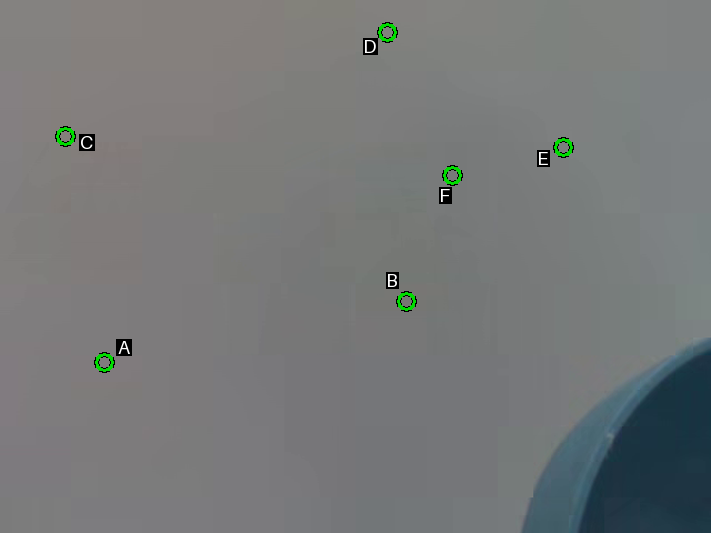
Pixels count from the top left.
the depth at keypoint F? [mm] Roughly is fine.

425 mm

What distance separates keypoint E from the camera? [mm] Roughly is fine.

451 mm

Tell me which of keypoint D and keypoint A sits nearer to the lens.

Keypoint A

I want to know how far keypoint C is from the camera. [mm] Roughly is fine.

379 mm

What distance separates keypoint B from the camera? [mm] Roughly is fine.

393 mm

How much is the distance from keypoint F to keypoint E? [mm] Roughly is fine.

84 mm

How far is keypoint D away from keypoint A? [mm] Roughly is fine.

266 mm

